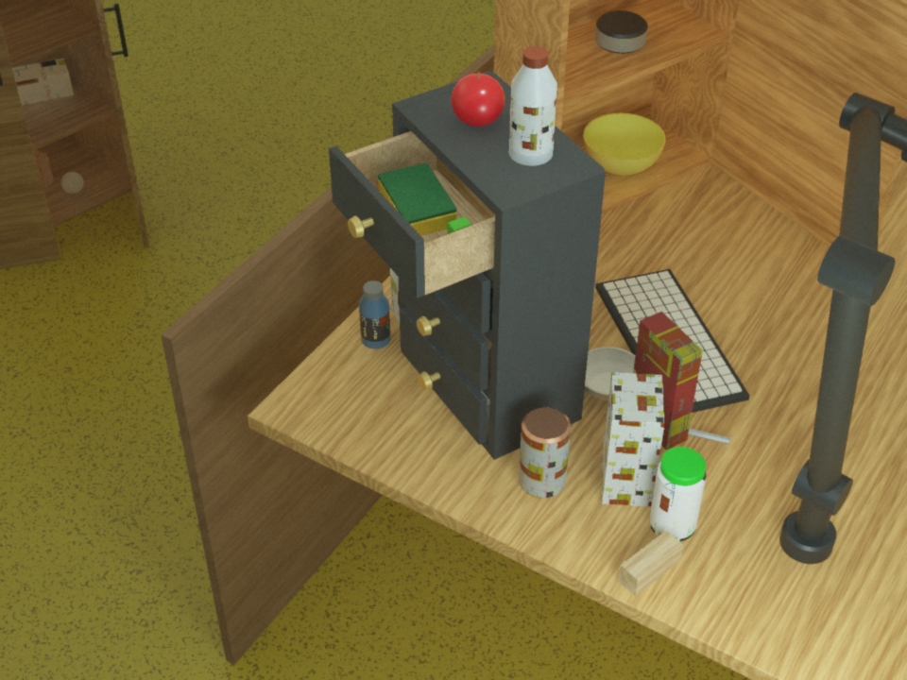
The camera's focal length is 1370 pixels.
Operator: Which is at less depth: the bottle at (374, 316) or the sponge at (419, 197)?
Robot: the sponge
Operator: How far into the scene is the spot at (837, 483), counting from the camera (m)? Roughly is fine.
Robot: 1.7 m
Operator: Which is at a greater distance from the camera, the spot at (836, 86) or the spot at (649, 92)?
Robot: the spot at (649, 92)
Operator: the box at (675, 368) vs the bowl at (624, 143), which is further away
Robot: the bowl
Operator: Depth order question: does the spot at (877, 59) come after the spot at (649, 144) going away from the camera? True or false?
Robot: false
Operator: Tell me the distance from the viewpoint to the spot at (271, 384). Report lengths in m. Roughly is fine.
Robot: 2.3 m
Operator: Looking at this photo, what's the depth of the spot at (588, 380) (m)? Roughly is fine.
Robot: 2.1 m
Operator: The bottle at (374, 316) and the sponge at (419, 197): distance (m)? Roughly is fine.
Robot: 0.3 m
